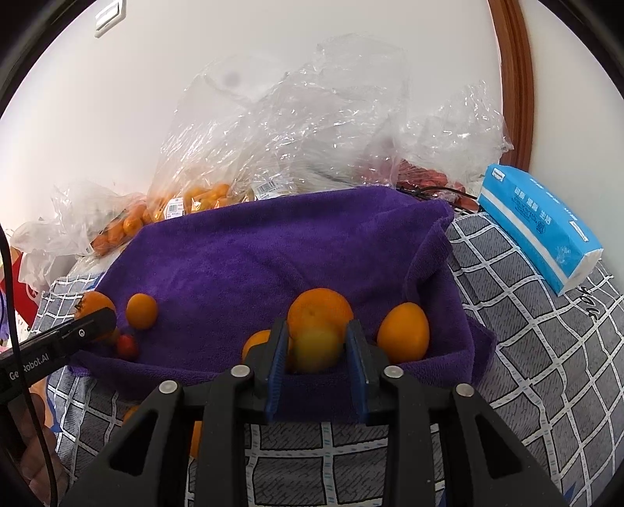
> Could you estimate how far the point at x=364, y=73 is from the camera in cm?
17.1
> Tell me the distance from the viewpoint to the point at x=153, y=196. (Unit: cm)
33.0
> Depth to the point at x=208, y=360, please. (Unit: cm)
15.0
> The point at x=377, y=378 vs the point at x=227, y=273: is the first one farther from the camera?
no
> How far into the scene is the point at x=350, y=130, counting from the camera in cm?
22.9
